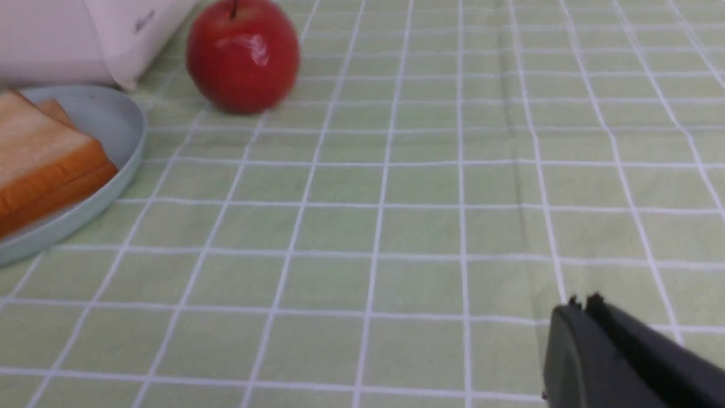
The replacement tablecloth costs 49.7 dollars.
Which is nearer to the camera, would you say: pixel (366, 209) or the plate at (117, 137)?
Pixel (366, 209) sits closer.
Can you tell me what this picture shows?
A green surface with a grid of pale lines holds a red apple, a plate of bread and part of a pale object, with a dark gripper tip at the lower right.
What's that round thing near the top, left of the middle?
A red apple
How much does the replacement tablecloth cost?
49.7 dollars
